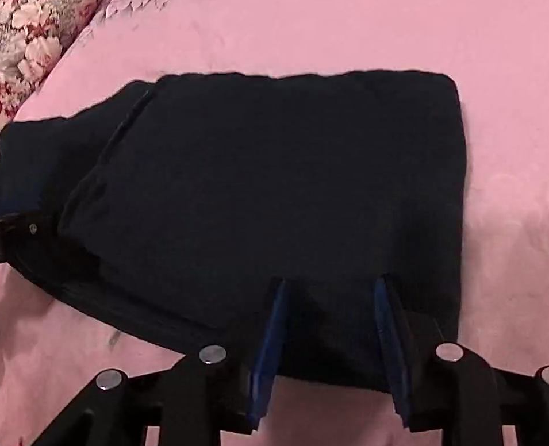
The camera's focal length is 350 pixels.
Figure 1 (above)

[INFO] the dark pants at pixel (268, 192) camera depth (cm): 15.1
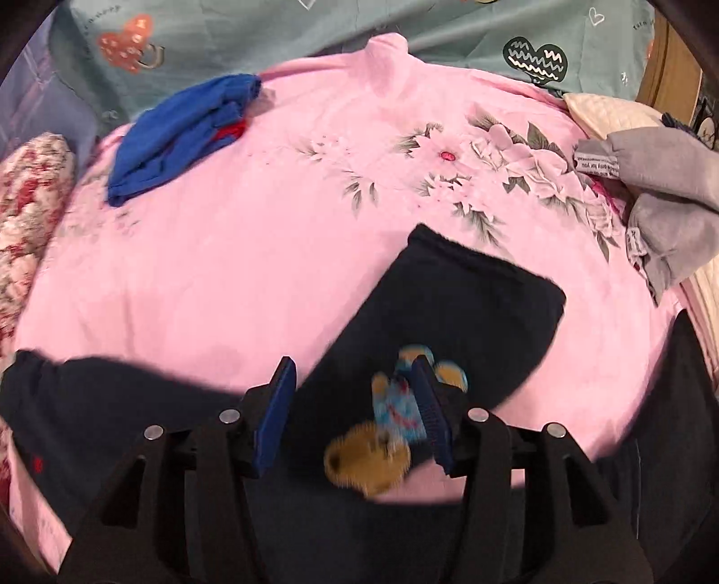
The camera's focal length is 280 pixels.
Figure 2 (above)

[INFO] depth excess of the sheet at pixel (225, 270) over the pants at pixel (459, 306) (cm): 4.1
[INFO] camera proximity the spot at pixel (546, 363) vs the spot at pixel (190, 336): spot at pixel (546, 363)
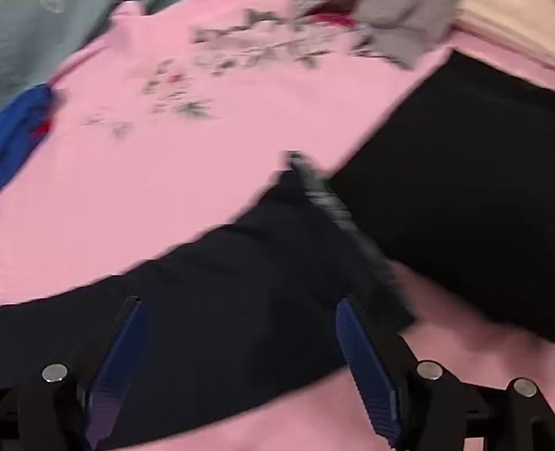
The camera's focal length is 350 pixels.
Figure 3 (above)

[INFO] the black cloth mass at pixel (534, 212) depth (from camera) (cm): 18.3
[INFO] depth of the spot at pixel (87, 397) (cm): 6.4
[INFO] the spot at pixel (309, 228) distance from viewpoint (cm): 22.8
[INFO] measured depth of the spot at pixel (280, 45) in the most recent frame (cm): 41.0
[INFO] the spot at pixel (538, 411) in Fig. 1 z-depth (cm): 5.1
